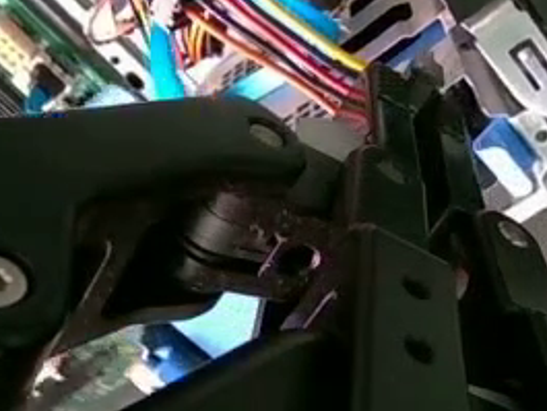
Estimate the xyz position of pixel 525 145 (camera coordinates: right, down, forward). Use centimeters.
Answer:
(5.9, -1.4, 18.7)

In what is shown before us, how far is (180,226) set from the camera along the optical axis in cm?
10.9

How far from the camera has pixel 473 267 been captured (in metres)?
0.120

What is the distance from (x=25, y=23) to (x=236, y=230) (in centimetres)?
24.1

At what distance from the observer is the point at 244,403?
0.256ft

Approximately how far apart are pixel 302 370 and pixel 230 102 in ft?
0.151

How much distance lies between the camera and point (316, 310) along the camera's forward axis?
0.098 m

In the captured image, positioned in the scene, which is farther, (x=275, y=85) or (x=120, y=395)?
(x=120, y=395)

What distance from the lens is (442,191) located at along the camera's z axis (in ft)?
0.443

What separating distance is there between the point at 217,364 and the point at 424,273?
2.8 centimetres

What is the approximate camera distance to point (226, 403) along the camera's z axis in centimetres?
7.7

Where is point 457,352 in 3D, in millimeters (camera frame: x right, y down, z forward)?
(20, 16, 86)

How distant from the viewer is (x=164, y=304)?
4.22 inches

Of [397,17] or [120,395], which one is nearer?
[397,17]

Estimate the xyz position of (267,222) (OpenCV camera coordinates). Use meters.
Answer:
(-0.001, 0.002, 0.112)

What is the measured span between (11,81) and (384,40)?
169 millimetres

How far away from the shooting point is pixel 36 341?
2.78 inches

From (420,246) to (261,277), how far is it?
22 mm

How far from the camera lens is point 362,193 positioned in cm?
11.1

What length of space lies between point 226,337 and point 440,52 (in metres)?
0.094
